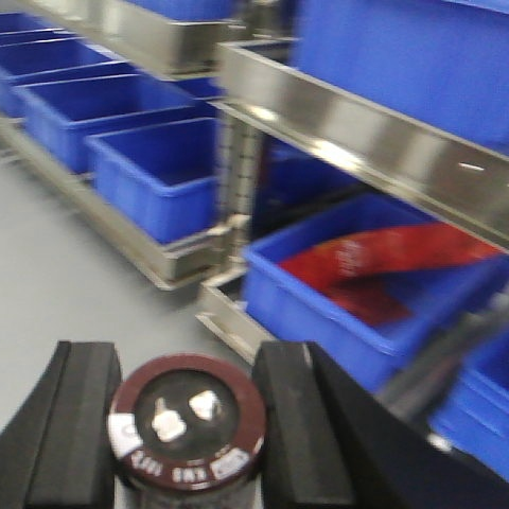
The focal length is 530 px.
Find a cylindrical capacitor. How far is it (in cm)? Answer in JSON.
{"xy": [188, 423], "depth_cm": 10.8}
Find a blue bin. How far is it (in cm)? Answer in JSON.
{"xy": [169, 204], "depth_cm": 123.4}
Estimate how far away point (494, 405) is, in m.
0.852
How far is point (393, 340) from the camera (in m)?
0.907
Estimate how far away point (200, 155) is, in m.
1.653
